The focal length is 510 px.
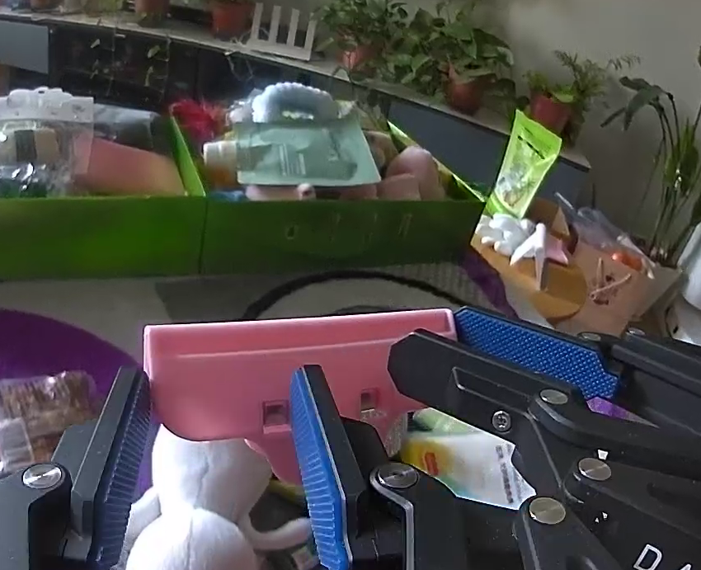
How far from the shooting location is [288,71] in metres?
1.67

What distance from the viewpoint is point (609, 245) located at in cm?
142.7

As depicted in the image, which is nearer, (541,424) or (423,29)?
(541,424)

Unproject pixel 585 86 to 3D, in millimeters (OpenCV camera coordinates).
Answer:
(811, -615, 1462)

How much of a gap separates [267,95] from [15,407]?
34.1 centimetres

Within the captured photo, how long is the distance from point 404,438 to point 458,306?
0.659 ft

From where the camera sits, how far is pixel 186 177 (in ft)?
1.33

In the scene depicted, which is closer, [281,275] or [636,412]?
[636,412]

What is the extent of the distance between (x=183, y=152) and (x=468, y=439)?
12.72 inches

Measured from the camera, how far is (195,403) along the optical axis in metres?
0.12

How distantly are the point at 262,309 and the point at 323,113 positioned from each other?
19.8 cm

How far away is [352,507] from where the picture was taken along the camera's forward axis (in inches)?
3.04

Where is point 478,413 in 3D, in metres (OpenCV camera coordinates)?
(0.031, 0.030, 0.116)

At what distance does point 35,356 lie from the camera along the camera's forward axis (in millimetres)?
274

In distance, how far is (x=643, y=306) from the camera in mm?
1505

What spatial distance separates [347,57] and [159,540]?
156.5 centimetres

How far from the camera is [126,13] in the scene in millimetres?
1631

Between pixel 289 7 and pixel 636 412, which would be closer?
pixel 636 412

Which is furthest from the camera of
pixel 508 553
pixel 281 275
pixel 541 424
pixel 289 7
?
pixel 289 7

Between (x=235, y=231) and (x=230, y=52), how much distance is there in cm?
139.2

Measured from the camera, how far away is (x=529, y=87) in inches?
57.47

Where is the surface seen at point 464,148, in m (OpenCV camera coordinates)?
(0.366, -0.409, 1.511)

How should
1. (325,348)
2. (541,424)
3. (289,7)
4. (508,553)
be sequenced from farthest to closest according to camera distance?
(289,7)
(325,348)
(541,424)
(508,553)
